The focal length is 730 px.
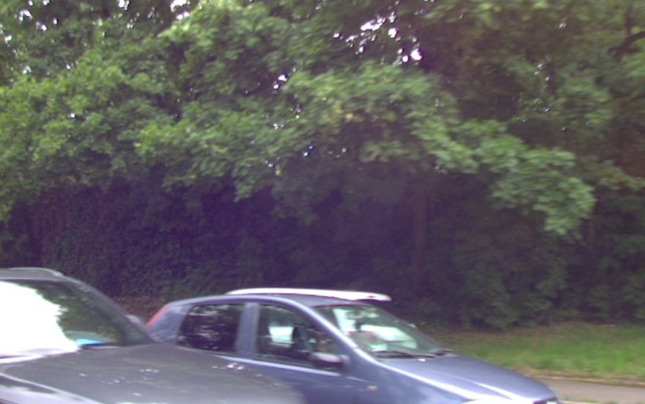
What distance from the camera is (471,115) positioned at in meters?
12.1

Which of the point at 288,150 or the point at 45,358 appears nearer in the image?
the point at 45,358

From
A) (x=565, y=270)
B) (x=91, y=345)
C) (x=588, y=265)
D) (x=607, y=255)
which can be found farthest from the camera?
(x=588, y=265)

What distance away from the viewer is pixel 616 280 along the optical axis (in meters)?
18.7

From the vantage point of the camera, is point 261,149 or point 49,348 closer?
point 49,348

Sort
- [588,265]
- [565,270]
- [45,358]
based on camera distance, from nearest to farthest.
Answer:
[45,358], [565,270], [588,265]

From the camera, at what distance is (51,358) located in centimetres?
479

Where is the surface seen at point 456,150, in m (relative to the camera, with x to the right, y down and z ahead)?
(1.85, -0.68, 11.07)

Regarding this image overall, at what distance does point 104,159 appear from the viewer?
15222mm

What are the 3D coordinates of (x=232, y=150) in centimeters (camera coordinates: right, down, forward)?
(-166, -91, 1335)

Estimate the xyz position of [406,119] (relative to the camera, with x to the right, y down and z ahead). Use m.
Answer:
(1.22, -1.20, 11.69)

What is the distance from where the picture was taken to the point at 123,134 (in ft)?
49.0

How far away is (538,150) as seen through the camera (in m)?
12.1

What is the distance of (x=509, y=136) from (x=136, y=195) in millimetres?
11680

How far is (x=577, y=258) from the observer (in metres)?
18.4

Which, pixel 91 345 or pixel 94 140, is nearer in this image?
pixel 91 345

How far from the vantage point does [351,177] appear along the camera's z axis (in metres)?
14.9

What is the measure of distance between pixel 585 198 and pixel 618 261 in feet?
21.9

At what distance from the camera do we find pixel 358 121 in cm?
1216

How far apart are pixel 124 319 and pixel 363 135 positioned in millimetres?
9558

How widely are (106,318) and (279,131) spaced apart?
8.48 meters

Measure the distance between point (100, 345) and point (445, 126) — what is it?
8.14 m

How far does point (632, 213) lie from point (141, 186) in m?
12.7
